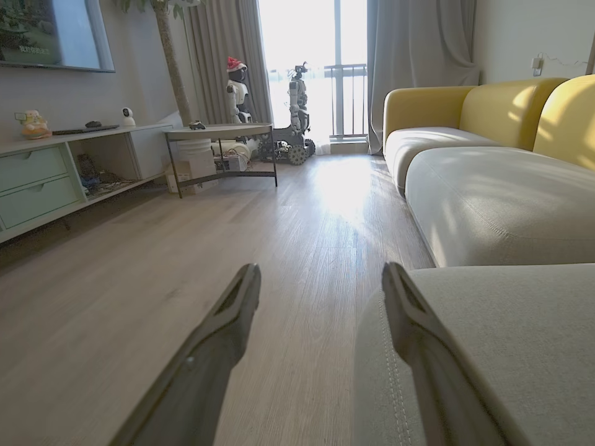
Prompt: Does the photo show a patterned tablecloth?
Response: nope

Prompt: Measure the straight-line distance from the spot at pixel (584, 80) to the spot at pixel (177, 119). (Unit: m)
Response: approximately 2.97 meters

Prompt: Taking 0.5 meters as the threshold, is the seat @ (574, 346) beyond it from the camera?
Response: nope

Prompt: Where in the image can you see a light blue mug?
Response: not in this picture

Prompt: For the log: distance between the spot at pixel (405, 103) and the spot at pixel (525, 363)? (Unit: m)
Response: approximately 2.76 meters

